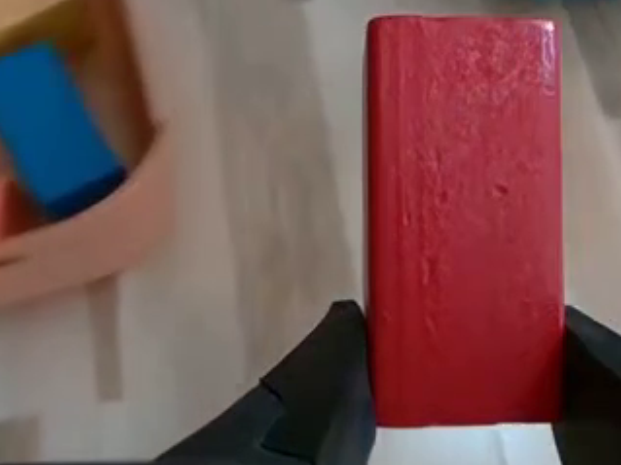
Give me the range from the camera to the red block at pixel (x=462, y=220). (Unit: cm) 8.7
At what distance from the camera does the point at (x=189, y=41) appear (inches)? 11.4
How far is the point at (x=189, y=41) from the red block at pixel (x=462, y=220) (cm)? 23.2
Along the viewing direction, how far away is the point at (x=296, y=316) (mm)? 247
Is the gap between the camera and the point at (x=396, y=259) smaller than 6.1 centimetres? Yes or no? no
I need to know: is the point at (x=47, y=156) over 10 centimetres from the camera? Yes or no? yes
